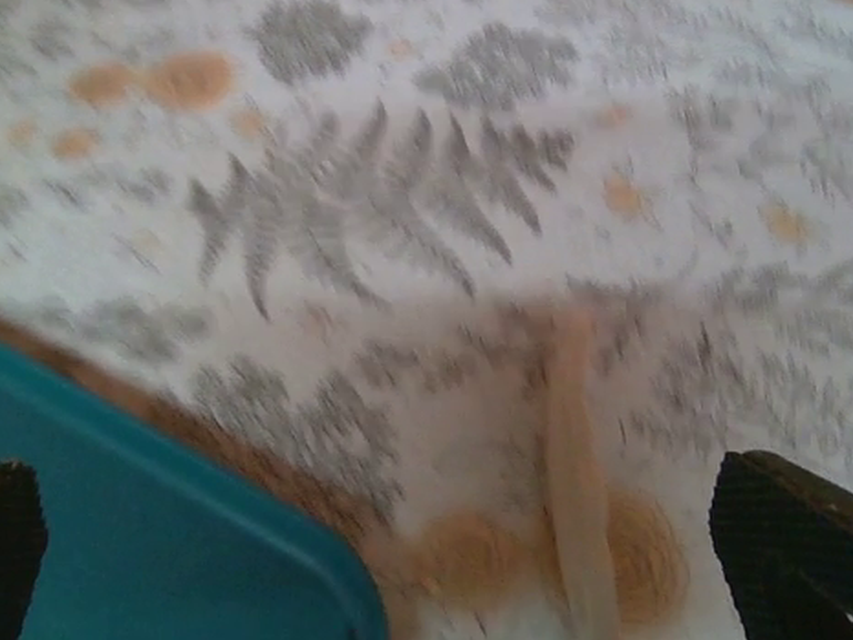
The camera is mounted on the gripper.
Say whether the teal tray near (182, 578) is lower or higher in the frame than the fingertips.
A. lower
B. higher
A
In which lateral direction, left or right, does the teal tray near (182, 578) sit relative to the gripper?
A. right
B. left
B
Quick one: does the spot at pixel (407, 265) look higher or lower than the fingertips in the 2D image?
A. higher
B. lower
A
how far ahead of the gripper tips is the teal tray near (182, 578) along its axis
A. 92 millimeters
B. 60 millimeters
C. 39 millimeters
B
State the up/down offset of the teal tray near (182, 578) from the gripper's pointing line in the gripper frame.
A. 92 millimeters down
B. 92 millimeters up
A
